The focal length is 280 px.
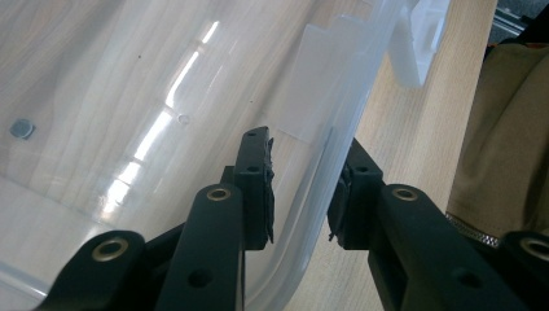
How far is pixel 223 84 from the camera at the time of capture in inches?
7.11

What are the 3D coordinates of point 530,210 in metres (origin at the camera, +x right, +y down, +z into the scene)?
(0.166, 0.036, 0.181)

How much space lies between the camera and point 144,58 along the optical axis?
7.09 inches

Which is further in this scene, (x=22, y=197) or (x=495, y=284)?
(x=22, y=197)

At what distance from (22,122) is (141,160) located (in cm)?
7.3

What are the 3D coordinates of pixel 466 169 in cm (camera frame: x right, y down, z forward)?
(14.4, 1.0, 20.9)

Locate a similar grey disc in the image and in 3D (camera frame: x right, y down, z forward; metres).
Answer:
(22, 128), at (-0.147, -0.016, 0.162)

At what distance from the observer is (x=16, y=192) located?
0.503 feet

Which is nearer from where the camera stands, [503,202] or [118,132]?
[118,132]

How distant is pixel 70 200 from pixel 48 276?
0.040m

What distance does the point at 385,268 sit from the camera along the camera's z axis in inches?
2.91

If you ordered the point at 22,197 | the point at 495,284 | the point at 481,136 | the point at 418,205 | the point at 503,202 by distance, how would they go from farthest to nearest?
the point at 481,136
the point at 503,202
the point at 22,197
the point at 418,205
the point at 495,284

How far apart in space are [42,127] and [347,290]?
200mm

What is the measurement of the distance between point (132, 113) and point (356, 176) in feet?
0.477

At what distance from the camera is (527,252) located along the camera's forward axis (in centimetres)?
5.9

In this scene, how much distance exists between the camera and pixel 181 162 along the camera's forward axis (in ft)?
0.544

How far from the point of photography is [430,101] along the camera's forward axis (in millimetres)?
192

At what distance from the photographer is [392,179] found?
17.6 centimetres
